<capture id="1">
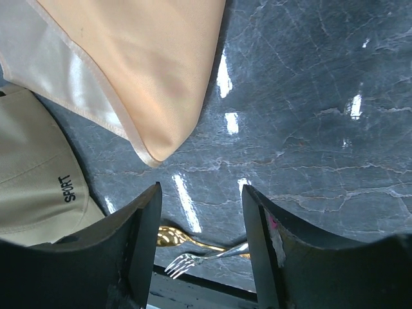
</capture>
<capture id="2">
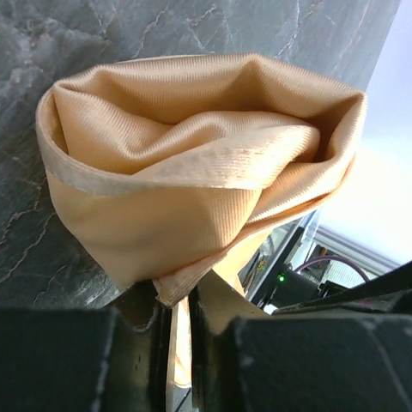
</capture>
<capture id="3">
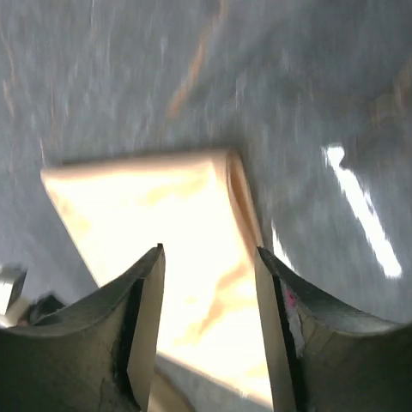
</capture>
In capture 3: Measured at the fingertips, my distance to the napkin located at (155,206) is 13.2 centimeters.
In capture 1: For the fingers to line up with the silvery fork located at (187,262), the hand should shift 1.9 centimeters left.
